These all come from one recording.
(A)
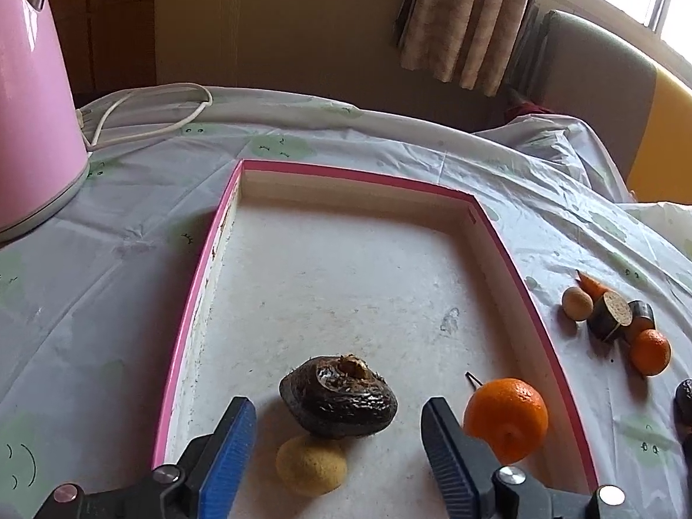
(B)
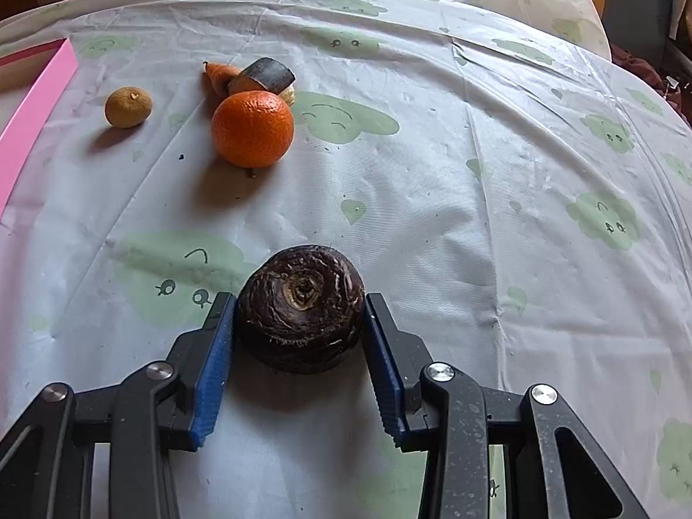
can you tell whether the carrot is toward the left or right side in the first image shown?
right
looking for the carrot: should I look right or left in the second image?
left
